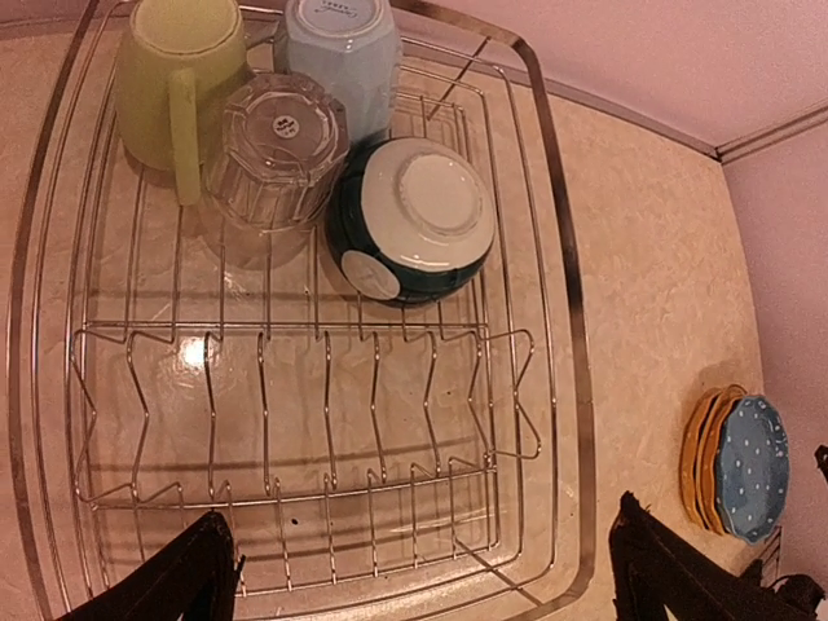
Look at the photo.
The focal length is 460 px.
Which way does the light green mug near (183, 54) travel if it's shoved inward, toward the photo's middle, left or right?
right
With the gripper at the image centre, which of its sides is more likely to bump the light green mug near (183, 54), left or right?
left
